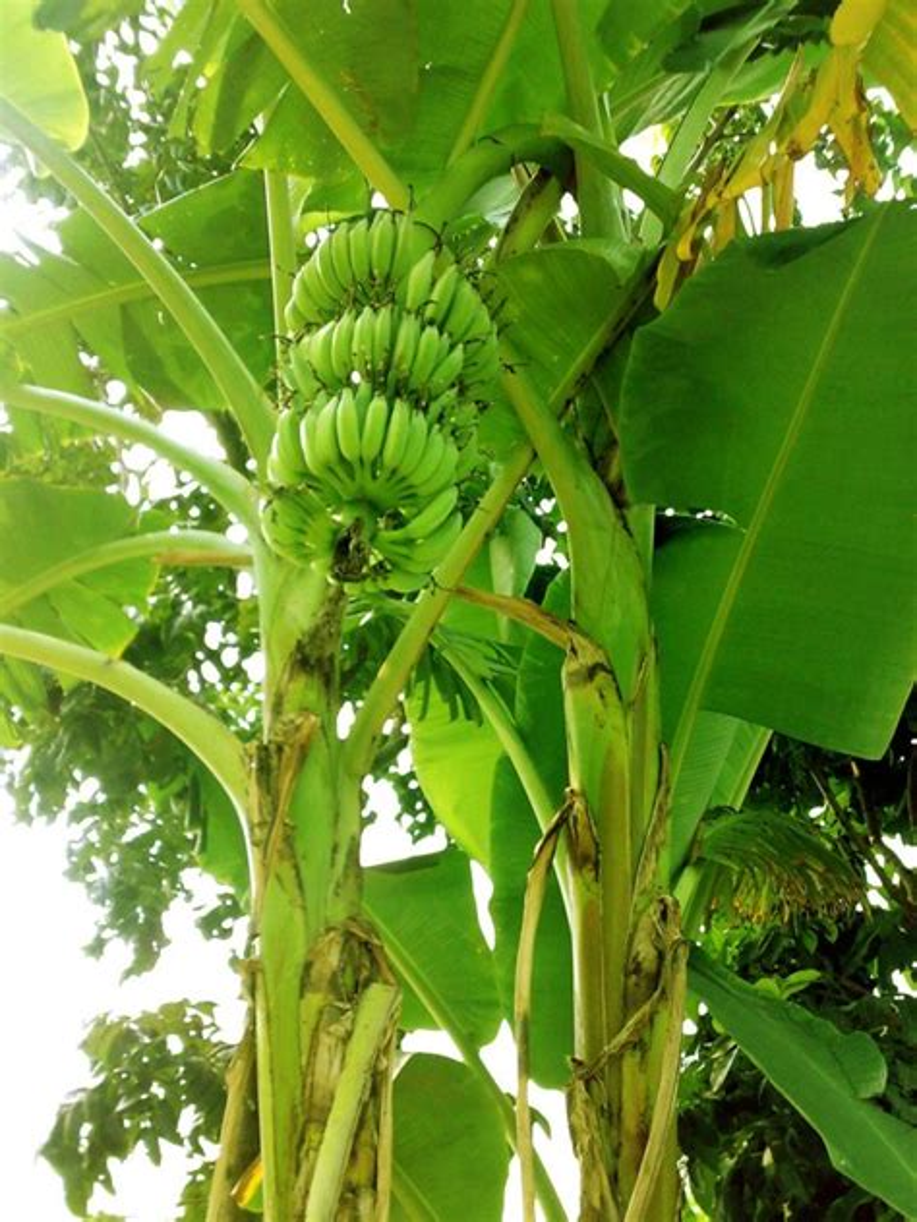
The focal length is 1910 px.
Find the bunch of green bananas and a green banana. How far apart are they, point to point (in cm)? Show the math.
Bunch of green bananas: at (378, 405), depth ≈ 249.7 cm
Green banana: at (420, 521), depth ≈ 259.9 cm
Gap across the image ≈ 15.7 cm
Depth gap = 259.9 − 249.7 = 10.2 cm
Distance = √(gap across the image² + depth gap²) = √(15.7² + 10.2²) = 18.7 cm
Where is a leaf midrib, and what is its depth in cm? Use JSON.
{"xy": [761, 515], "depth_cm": 308.1}
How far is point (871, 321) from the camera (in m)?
2.92
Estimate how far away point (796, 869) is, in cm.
311.3
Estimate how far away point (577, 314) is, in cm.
311.0
